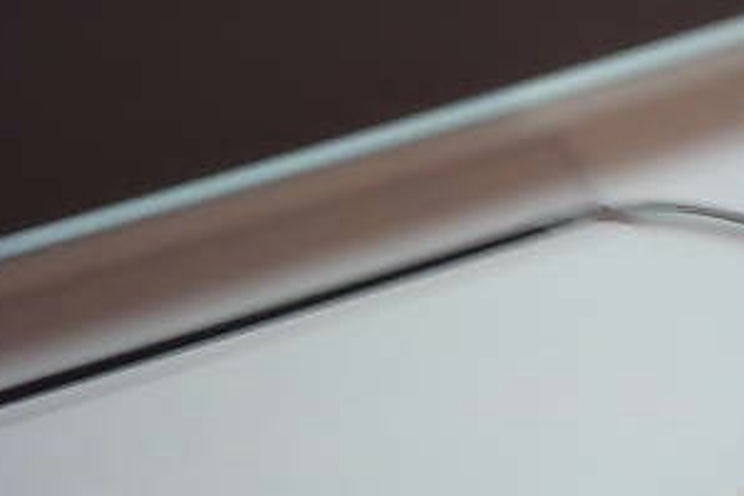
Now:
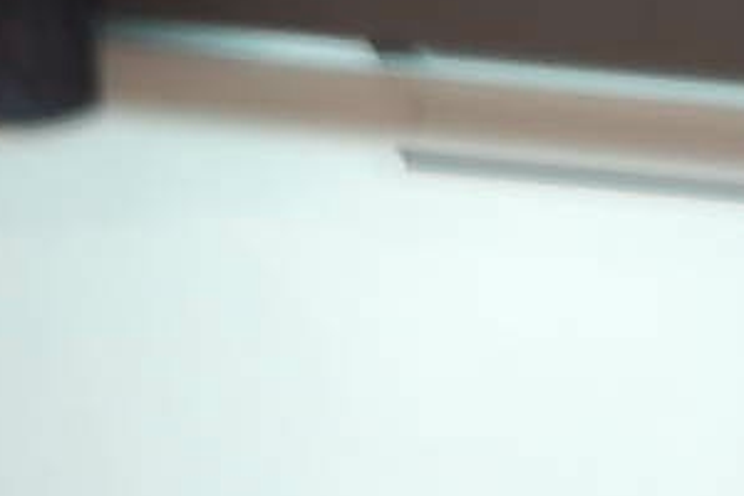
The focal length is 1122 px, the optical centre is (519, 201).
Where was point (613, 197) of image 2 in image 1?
[209, 351]
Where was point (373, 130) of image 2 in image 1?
out of view
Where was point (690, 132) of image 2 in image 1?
[280, 225]
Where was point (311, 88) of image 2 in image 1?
out of view
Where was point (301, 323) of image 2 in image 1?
out of view
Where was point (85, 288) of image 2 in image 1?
out of view
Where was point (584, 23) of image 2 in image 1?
[129, 160]
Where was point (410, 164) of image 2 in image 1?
out of view
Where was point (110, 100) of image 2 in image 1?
out of view
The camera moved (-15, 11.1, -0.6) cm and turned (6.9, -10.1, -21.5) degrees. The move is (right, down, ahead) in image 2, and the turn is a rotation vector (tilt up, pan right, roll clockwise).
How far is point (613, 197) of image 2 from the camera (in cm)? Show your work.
Match in image 1: (209, 351)
Lens distortion: small
Without the rotation = (209, 351) rotated by (-6.9, 10.1, 21.5) degrees = (349, 394)
Parallax in x = 349 - 613 = -264 px
Pixels from centre = 349 - 519 = -170 px
Depth = (focal length * move right - pixels from centre * move ahead) / parallax = (1122 * (-15) - (-170) * (-0.6)) / (-264) = (-16830 - 102) / (-264) = -16932 / (-264) = 64.1 cm
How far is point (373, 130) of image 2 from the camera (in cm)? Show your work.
Match in image 1: out of view, so can't triangulate
Depth by eye ≈ 68.8 cm
